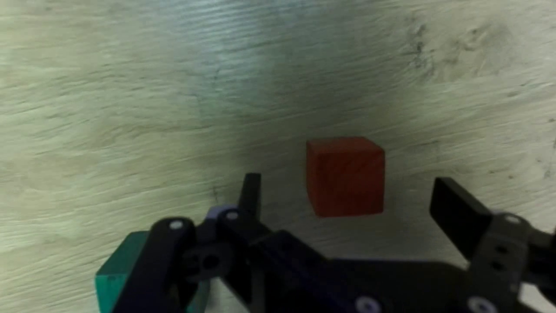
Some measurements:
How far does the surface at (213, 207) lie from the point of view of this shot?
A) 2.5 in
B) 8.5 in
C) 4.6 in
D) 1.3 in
B)
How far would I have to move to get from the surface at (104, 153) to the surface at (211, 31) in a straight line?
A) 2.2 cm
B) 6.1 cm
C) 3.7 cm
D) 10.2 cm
D)
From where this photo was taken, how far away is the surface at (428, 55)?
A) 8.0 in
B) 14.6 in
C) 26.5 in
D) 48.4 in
A)
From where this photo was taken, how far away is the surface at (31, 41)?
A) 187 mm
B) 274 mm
A)
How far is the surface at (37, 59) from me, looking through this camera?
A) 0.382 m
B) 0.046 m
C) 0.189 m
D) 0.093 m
C)
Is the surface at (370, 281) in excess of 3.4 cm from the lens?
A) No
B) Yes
B)
